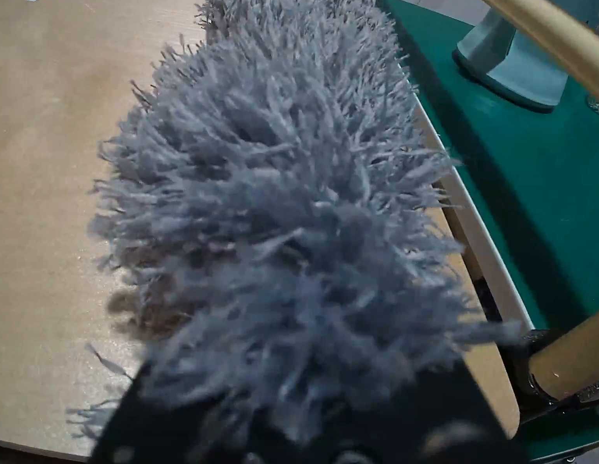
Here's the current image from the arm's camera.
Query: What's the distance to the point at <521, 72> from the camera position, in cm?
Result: 37.1 centimetres
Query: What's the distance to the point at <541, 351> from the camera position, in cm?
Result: 18.8 centimetres
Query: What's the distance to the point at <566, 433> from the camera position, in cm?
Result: 49.1 centimetres
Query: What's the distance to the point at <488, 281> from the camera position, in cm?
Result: 21.8 centimetres
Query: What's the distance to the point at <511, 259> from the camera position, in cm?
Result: 21.6 centimetres
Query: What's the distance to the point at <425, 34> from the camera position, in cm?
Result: 46.6 centimetres
